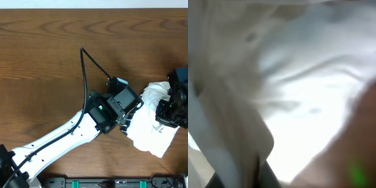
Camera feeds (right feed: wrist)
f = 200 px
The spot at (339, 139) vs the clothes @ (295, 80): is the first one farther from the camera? Yes
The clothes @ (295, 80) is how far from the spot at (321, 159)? Close to 9.2 centimetres.
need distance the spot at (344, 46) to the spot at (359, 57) I'd say 1.3 centimetres.
